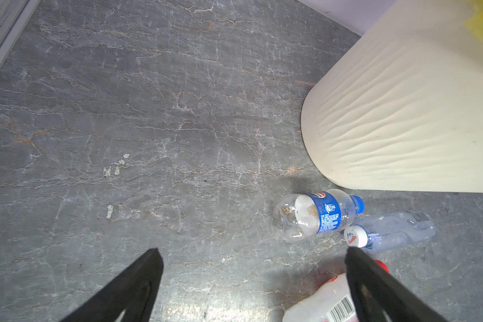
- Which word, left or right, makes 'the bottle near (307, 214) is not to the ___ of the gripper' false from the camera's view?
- Right
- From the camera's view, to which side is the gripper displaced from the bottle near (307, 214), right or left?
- Left
